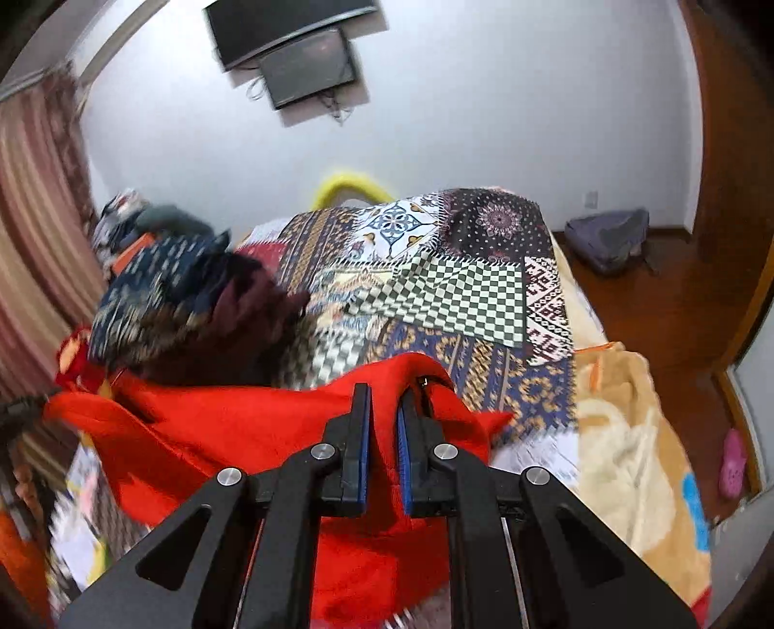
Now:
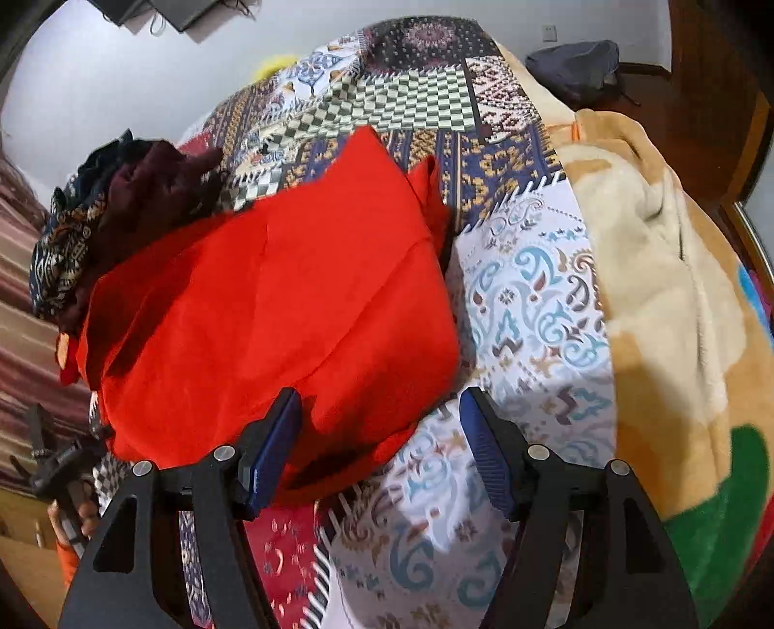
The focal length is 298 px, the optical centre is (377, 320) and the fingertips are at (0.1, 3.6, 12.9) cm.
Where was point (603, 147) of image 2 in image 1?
[610, 400]
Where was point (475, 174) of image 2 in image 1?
[514, 397]
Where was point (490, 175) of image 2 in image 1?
[525, 400]
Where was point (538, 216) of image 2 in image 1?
[552, 459]
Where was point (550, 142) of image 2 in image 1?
[575, 393]
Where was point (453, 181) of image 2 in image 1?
[498, 401]
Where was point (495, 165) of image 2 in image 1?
[530, 391]
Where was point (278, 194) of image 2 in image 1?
[358, 367]
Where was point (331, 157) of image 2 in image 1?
[408, 348]
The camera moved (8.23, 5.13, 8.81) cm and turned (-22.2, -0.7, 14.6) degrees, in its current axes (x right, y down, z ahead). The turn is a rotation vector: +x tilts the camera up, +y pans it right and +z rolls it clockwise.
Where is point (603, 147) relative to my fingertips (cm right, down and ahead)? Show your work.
Same point in image 1: (610, 400)
Lens distortion: too large to triangulate
Depth by eye ≈ 13.7 cm
Right of the camera ≈ 16.0 cm
Down from the camera ≈ -12.1 cm
Offset = (right, down, depth) − fingertips = (16.0, -12.1, 13.7) − (0.1, 3.6, 12.9) = (15.9, -15.7, 0.8) cm
Between the fingers? no
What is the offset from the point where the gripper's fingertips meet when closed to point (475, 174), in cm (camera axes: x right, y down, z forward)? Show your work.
Same point in image 1: (514, 397)
Lens distortion: too large to triangulate
Depth by eye ≈ 23.0 cm
Right of the camera ≈ 8.7 cm
Down from the camera ≈ -12.8 cm
Offset = (right, down, depth) − fingertips = (8.7, -12.8, 23.0) − (0.1, 3.6, 12.9) = (8.6, -16.4, 10.1) cm
Between the fingers? no
